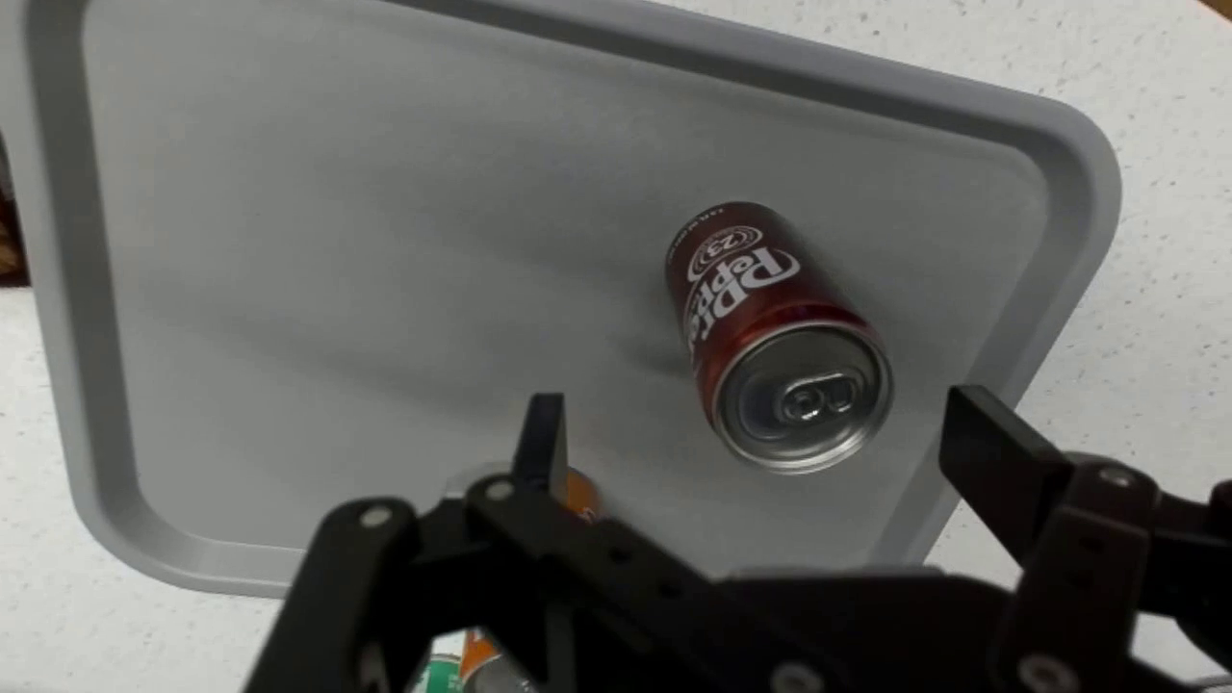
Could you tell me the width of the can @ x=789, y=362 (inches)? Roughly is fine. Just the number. 2
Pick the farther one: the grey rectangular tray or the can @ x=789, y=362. grey rectangular tray
